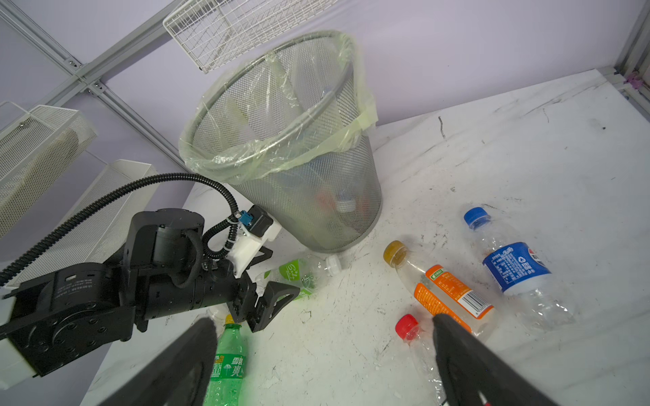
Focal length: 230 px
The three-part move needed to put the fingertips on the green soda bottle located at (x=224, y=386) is 14.9cm left, 32.2cm down and 13.3cm forward.
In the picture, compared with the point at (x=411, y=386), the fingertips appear higher.
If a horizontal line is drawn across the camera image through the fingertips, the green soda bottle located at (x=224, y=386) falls below it.
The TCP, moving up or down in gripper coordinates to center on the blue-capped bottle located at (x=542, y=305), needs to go 12.8cm down.
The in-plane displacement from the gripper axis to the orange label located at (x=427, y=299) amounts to 14.4cm right and 16.4cm down.
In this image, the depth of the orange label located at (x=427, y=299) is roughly 30.4cm.
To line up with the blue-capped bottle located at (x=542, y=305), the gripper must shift right.
